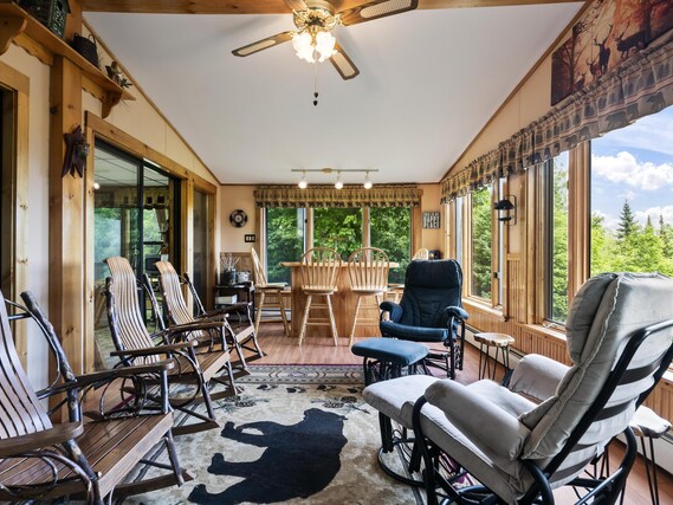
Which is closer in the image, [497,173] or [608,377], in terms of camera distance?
[608,377]

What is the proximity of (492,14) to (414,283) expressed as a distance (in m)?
2.30

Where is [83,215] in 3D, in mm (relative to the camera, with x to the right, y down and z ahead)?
(-1858, -269, 2539)

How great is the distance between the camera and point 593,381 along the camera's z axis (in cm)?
103

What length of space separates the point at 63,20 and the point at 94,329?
2.13 m

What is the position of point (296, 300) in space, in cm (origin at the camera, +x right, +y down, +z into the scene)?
(-54, 64, 469)

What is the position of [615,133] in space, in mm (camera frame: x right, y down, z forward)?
(1867, -801, 2418)

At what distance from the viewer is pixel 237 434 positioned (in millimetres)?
2151

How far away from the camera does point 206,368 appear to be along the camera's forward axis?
2.18 m

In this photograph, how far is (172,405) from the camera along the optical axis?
2.30 meters

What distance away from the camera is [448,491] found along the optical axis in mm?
1356

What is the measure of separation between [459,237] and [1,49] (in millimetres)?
5248

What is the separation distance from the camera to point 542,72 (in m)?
3.04

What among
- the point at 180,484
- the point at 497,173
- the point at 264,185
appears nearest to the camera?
the point at 180,484

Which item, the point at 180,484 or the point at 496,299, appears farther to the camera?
the point at 496,299

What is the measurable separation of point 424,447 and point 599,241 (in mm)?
2071

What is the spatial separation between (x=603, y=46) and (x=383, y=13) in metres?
1.42

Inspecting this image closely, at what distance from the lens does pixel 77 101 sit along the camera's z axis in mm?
2439

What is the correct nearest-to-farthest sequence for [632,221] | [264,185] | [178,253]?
[632,221] → [178,253] → [264,185]

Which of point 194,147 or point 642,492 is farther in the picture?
point 194,147

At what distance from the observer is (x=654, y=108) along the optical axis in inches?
73.3

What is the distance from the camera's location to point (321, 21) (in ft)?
6.97

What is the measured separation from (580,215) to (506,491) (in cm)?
222
